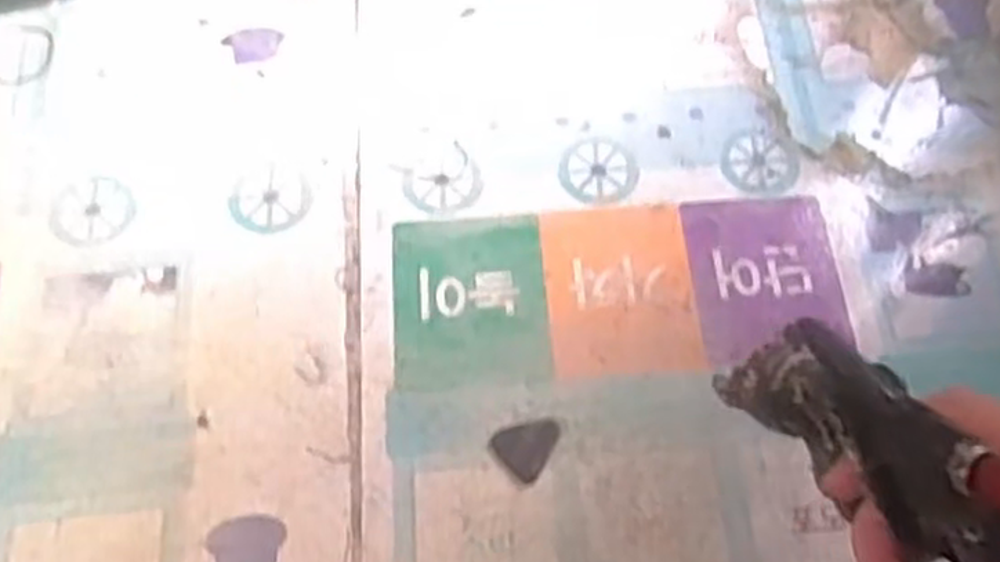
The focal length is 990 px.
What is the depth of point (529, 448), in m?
0.427
